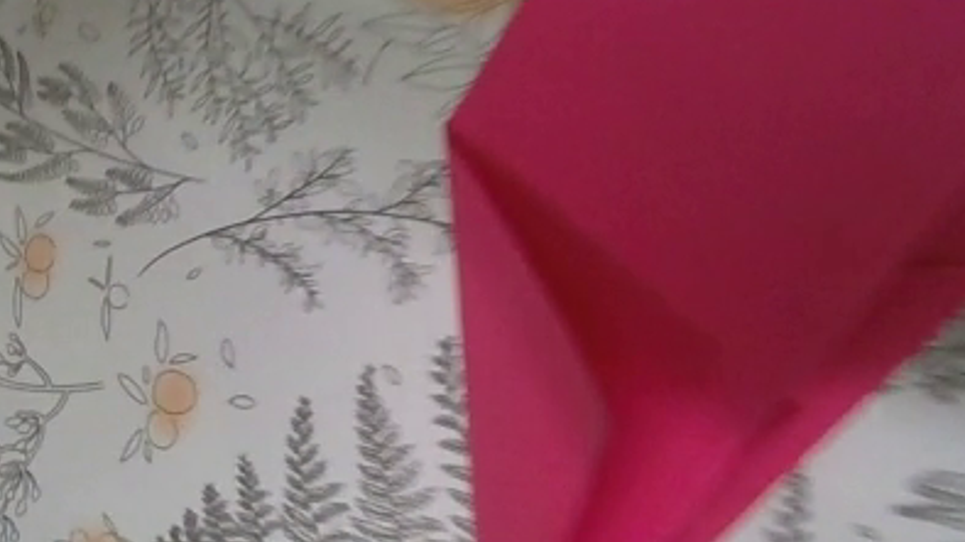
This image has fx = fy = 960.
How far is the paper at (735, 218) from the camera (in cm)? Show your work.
Physical size ≈ 10.1 cm
Edges: (485, 73), (932, 333)
Size in the image = sqrt((932 - 485)^2 + (333 - 73)^2) = 517 px
Depth = focal length * physical size / size in the image = 960 * 10.1 / 517 = 18.8 cm
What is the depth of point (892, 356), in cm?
17.4
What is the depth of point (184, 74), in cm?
24.6
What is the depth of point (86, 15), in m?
0.261
